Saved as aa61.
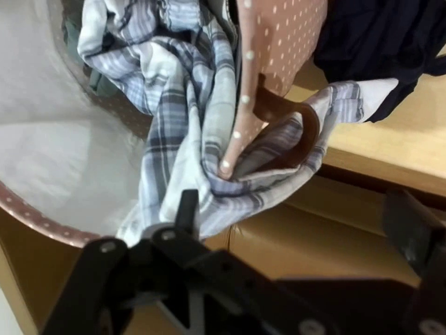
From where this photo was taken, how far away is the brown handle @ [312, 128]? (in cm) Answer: ~28.7 cm
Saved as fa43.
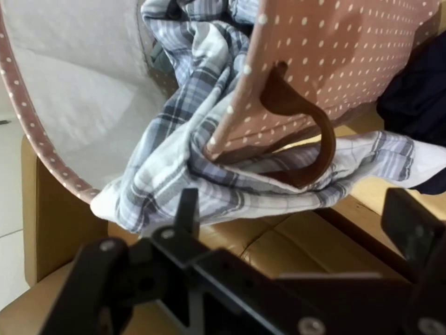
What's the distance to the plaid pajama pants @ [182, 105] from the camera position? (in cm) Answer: ~30.1 cm
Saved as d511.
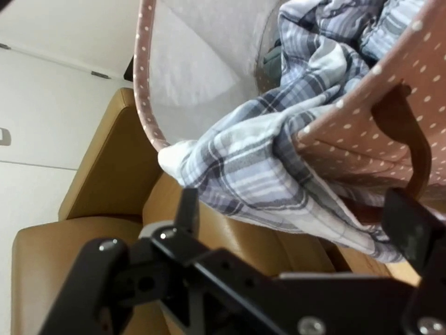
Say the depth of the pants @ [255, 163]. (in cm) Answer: ~22.9 cm
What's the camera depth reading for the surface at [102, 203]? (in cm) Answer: ~134.4 cm
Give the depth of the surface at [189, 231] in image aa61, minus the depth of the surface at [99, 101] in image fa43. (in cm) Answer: -32.4 cm
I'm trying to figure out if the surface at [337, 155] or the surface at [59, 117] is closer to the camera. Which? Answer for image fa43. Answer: the surface at [337, 155]
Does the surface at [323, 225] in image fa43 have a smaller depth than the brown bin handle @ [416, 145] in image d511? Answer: no
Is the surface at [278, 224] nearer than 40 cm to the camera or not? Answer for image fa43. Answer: no
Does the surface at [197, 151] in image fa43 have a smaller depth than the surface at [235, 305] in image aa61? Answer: no
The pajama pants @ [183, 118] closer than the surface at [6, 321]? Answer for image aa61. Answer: yes
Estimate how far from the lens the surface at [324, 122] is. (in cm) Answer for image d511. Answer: ~20.5 cm
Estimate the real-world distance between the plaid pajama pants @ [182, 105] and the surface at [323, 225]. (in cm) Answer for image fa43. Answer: ~87.1 cm
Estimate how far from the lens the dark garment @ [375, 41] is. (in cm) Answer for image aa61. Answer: ~48.2 cm
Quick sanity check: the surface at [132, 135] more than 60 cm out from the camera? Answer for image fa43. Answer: no
